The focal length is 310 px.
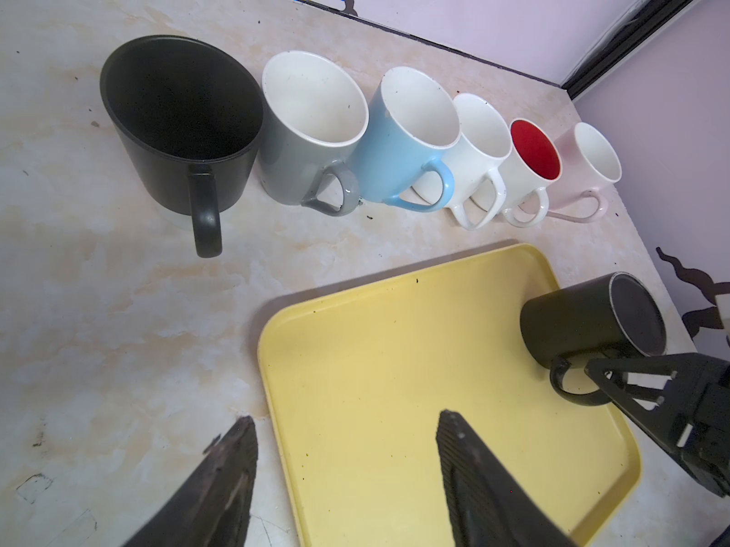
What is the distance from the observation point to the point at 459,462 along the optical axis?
0.09m

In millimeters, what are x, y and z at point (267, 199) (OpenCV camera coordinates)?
(-93, -66, 281)

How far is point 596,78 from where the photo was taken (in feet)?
2.30

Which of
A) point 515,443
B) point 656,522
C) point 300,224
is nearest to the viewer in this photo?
point 300,224

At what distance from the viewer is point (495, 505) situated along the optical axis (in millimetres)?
70

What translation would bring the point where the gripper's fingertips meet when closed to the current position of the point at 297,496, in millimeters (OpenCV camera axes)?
(-42, 100, 122)

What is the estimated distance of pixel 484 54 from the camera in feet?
1.97

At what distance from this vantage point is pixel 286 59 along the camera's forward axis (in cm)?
21.6

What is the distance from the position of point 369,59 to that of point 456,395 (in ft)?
1.35

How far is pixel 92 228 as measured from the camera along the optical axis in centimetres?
21.0

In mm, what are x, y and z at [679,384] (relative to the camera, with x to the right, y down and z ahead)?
(224, 75, 238)

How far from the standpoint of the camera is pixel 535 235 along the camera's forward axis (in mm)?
451

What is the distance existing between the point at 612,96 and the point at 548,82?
130mm

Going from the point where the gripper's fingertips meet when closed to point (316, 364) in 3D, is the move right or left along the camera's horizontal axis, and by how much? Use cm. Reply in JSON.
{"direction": "left", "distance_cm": 3.4}

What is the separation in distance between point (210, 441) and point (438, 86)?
0.33 m

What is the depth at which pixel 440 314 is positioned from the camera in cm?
32.7

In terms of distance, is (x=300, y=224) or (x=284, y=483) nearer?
(x=284, y=483)

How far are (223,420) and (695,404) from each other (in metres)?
0.33

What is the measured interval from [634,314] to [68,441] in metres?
0.45

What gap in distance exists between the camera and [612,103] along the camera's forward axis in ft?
2.25

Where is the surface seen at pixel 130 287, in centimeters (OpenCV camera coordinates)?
(-17.0, 0.9, 21.0)

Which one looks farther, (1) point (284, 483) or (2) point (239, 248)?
(2) point (239, 248)

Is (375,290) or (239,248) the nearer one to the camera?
(239,248)

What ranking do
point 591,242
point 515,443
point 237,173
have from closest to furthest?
point 237,173, point 515,443, point 591,242

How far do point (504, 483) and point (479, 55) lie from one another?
2.339 feet

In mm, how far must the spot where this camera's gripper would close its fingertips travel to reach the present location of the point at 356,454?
172

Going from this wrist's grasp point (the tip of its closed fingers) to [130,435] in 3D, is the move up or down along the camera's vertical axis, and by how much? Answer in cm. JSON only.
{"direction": "down", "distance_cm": 4.9}
